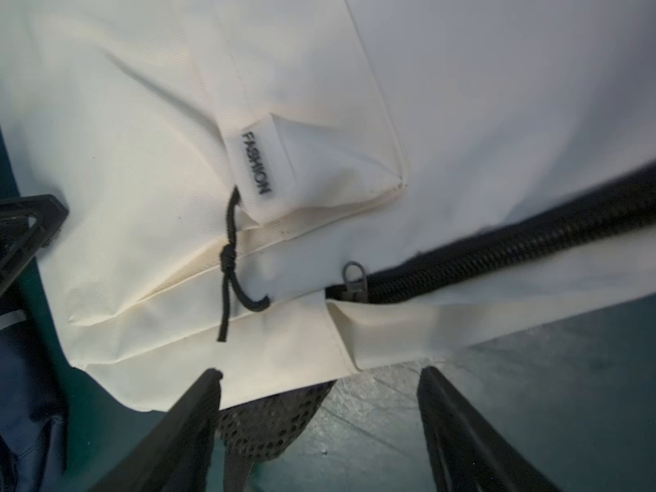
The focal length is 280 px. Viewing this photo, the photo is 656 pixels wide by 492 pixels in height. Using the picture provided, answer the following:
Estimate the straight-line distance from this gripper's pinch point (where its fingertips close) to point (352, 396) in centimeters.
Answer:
6.3

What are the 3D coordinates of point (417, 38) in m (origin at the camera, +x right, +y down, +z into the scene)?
(0.036, -0.079, 0.113)

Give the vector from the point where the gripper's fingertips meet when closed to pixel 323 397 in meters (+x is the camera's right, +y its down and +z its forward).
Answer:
(-0.002, 0.029, 0.057)

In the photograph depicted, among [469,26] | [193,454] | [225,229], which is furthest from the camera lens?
[225,229]

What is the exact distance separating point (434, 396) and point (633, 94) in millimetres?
115

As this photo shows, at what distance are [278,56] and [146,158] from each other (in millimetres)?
91

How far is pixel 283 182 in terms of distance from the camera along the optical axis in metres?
0.120

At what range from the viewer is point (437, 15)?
11.0 centimetres

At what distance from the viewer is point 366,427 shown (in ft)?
0.497

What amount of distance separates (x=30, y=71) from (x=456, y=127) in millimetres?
276

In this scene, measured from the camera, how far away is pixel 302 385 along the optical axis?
0.457 ft

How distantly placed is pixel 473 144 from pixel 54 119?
25.3 centimetres

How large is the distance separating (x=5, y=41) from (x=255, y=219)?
242mm

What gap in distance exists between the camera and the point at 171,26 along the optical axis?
13.7cm

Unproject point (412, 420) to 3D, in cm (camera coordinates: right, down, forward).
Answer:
(4.2, 8.2, 14.3)

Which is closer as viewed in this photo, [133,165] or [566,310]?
[566,310]

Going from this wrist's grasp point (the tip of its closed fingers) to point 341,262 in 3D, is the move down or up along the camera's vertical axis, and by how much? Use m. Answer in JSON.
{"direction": "up", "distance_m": 0.042}

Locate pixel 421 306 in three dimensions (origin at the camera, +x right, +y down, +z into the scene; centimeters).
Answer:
(4.0, 2.4, 12.3)

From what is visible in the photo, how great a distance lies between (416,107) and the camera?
0.116 meters

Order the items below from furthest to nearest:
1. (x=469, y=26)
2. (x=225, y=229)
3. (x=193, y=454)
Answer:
(x=225, y=229), (x=469, y=26), (x=193, y=454)

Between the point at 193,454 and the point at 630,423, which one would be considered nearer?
the point at 193,454

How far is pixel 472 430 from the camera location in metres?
0.074

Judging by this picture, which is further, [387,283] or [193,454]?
[387,283]

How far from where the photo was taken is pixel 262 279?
0.141 meters

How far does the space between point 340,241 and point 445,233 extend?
0.045 meters

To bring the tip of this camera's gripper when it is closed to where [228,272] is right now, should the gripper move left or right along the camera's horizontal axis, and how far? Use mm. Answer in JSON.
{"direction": "left", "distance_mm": 50}

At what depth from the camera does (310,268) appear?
13.6cm
